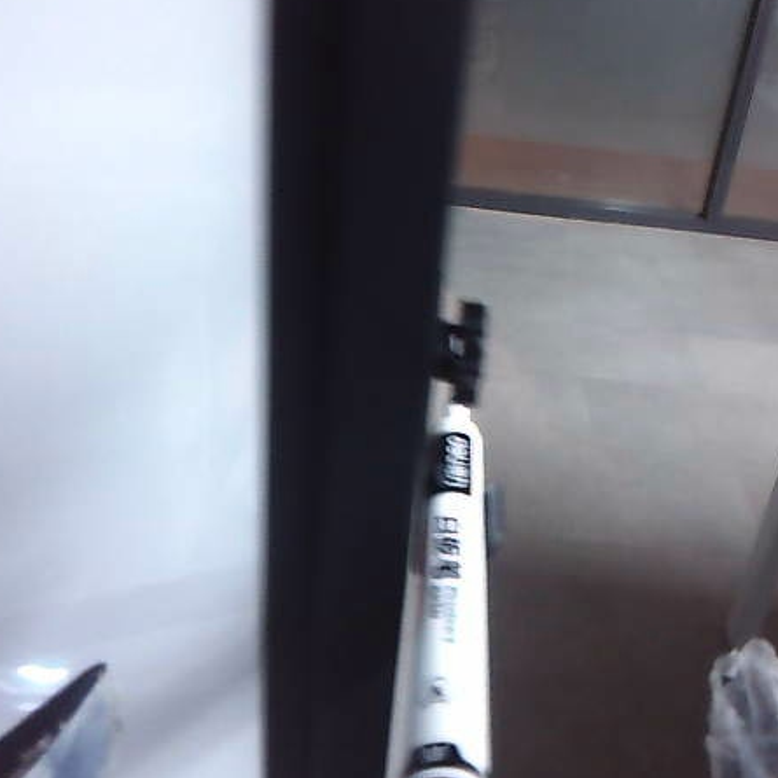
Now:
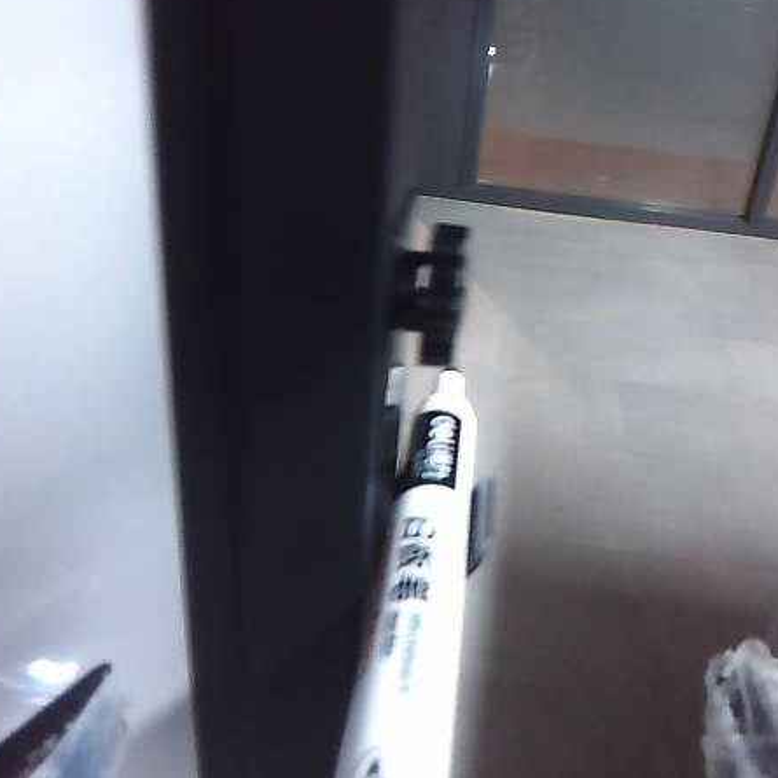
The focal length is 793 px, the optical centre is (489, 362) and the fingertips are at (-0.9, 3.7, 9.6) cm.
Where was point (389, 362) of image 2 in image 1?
[431, 403]
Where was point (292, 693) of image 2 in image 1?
[352, 652]
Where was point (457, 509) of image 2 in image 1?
[474, 511]
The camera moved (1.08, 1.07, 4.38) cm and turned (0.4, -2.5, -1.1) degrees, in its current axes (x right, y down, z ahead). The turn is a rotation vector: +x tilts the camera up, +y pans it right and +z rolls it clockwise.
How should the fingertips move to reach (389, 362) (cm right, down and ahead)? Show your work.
In image 1: (431, 403)
Lens distortion: small
With the camera's turn undone = (431, 403) rotated by (-0.4, 2.5, 1.1) degrees = (465, 408)
Disparity in x = 465 - 389 = 76 px
Pixels from centre = 465 - 489 = -24 px
Depth = (focal length * move right - pixels from centre * move ahead) / disparity = (793 * 1.08 - (-24) * 4.38) / 76 = (856.44 - (-105.12)) / 76 = 961.56 / 76 = 12.7 cm
Right of the camera = (x - centre x) * depth / focal length = (389 - 489) * 12.7 / 793 = -1.6 cm
Down from the camera = (y - centre y) * depth / focal length = (362 - 362) * 12.7 / 793 = 0.0 cm
From the fingertips = (right, down, depth) - fingertips = (-1.6, 0.0, 12.7) - (-0.9, 3.7, 9.6) = (-0.7, -3.7, 3.1) cm
Between the fingers? no
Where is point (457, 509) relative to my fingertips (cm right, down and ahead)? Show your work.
In image 1: (474, 511)
Lens distortion: small
With the camera's turn undone = (474, 511) rotated by (-0.4, 2.5, 1.1) degrees = (506, 517)
Disparity in x = 506 - 457 = 49 px
Pixels from centre = 506 - 489 = 17 px
Depth = (focal length * move right - pixels from centre * move ahead) / disparity = (793 * 1.08 - 17 * 4.38) / 49 = (856.44 - 74.46) / 49 = 781.98 / 49 = 16.0 cm
Right of the camera = (x - centre x) * depth / focal length = (457 - 489) * 16.0 / 793 = -0.6 cm
Down from the camera = (y - centre y) * depth / focal length = (509 - 362) * 16.0 / 793 = 3.0 cm
From the fingertips = (right, down, depth) - fingertips = (-0.6, 3.0, 16.0) - (-0.9, 3.7, 9.6) = (0.3, -0.7, 6.4) cm
Between the fingers? no
